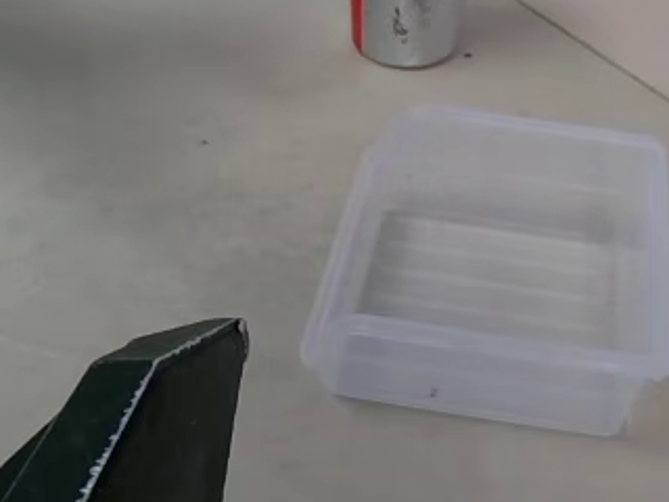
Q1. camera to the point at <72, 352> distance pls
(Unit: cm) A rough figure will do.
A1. around 28 cm

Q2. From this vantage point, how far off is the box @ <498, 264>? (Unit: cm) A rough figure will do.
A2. around 30 cm

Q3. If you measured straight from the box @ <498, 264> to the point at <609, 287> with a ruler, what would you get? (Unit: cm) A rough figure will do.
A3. around 4 cm

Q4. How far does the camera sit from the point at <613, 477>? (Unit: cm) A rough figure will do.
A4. around 24 cm

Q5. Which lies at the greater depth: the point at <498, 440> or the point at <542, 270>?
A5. the point at <542, 270>

